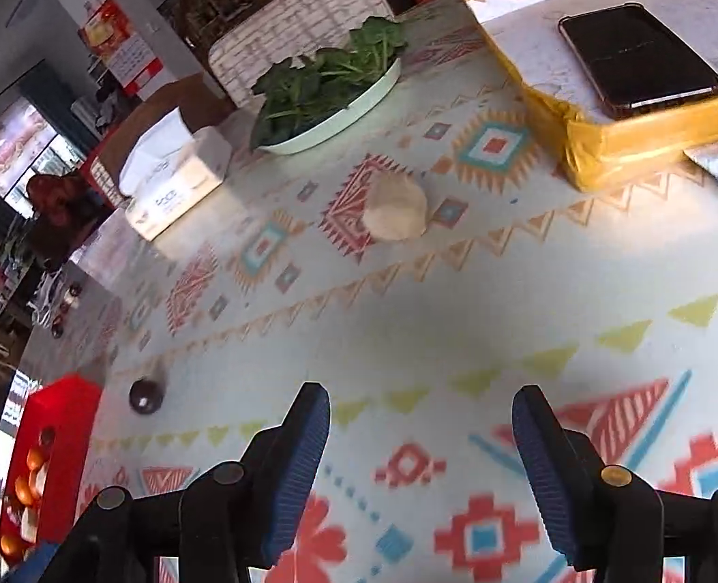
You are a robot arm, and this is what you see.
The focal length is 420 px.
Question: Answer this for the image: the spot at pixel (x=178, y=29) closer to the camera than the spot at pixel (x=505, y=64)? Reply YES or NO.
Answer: NO.

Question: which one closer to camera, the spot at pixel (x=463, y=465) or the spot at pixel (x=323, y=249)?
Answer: The spot at pixel (x=463, y=465).

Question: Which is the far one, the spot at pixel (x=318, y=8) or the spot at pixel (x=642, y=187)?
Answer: The spot at pixel (x=318, y=8).

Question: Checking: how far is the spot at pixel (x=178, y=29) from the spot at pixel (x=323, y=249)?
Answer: 323.3 centimeters.

